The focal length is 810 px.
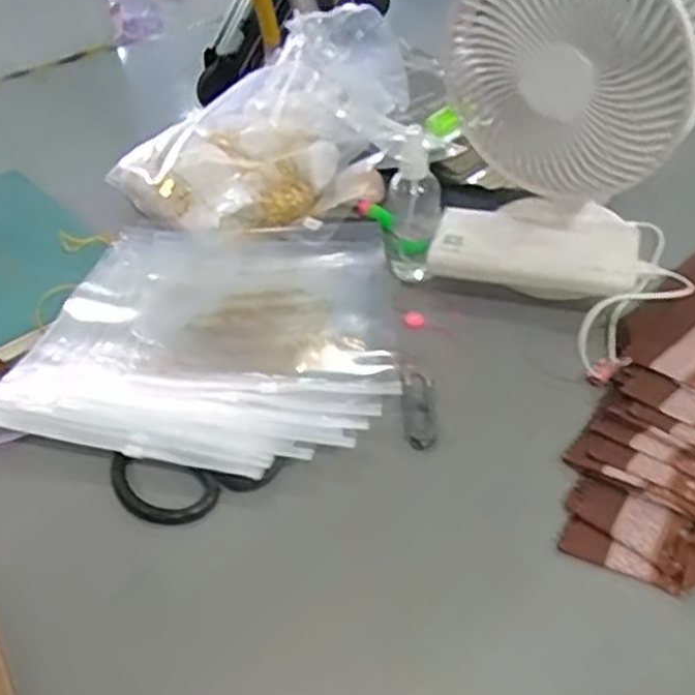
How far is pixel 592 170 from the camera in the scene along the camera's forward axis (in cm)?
59.8

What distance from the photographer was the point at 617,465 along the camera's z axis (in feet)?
1.70

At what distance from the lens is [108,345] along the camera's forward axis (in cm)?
61.9

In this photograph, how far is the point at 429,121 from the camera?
0.85 metres

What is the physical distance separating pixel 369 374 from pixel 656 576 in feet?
0.78

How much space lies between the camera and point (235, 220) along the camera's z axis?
29.38 inches

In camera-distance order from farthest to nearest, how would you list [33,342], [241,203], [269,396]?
[241,203] > [33,342] > [269,396]

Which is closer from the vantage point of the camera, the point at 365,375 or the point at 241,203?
the point at 365,375

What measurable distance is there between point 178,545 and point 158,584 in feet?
0.09

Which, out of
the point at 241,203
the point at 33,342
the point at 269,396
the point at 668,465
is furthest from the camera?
the point at 241,203

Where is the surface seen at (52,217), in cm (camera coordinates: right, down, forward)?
(-29.7, -13.1, 81.4)

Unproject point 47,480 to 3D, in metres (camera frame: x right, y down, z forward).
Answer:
(-0.206, 0.091, 0.552)

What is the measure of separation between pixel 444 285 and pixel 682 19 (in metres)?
0.28

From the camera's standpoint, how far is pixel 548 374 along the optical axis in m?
0.61

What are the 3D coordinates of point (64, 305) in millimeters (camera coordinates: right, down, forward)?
(-235, -35, 670)

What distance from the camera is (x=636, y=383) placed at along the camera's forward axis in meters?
0.56

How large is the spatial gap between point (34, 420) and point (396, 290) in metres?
0.30

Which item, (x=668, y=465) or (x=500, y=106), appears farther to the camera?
(x=500, y=106)

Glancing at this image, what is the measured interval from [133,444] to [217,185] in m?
0.30

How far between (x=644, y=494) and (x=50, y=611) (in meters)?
0.38

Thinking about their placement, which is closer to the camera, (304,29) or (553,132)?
(553,132)

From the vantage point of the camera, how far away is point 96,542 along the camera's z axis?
1.741 feet

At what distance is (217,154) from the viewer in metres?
0.76
